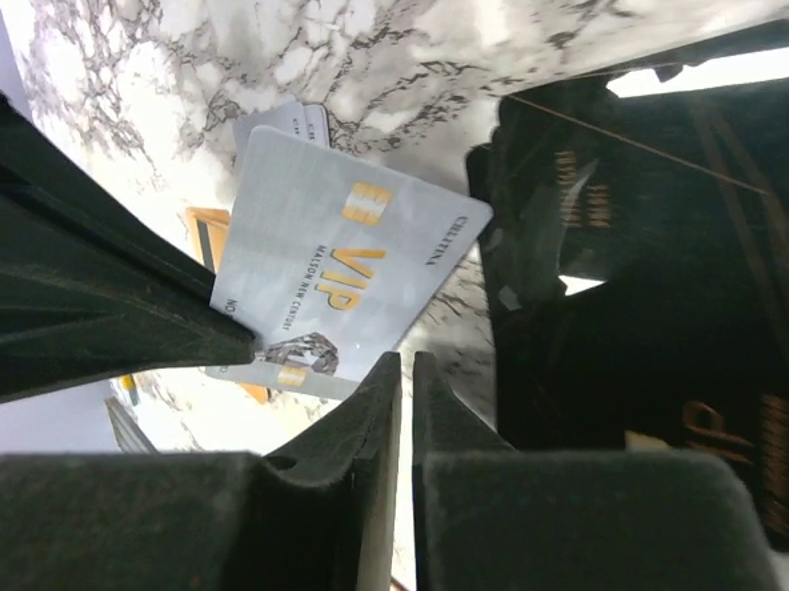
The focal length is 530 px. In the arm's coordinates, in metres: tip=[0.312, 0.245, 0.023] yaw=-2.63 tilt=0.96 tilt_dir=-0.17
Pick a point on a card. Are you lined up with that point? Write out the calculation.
Card: at (344, 244)
Where the gripper would land if lowered straight down: (420, 358)
Error right in the picture ~ -0.002 m
Error up in the picture ~ 0.038 m
Picture right, in the arm's axes = (cos(yaw), sin(yaw)) = (cos(-2.63), sin(-2.63)) = (-0.872, -0.490)
Picture up, in the arm's axes = (-sin(yaw), cos(yaw)) = (0.490, -0.872)
Move = error right * picture right + error up * picture up = -0.002 * (-0.872, -0.490) + 0.038 * (0.490, -0.872) = (0.020, -0.032) m
New position = tip + move = (0.312, 0.245) + (0.020, -0.032) = (0.332, 0.213) m
Length of the move = sqrt(0.020**2 + (-0.032)**2) = 0.038 m
Lined up (within 0.02 m)? 0.038 >= 0.02, so no
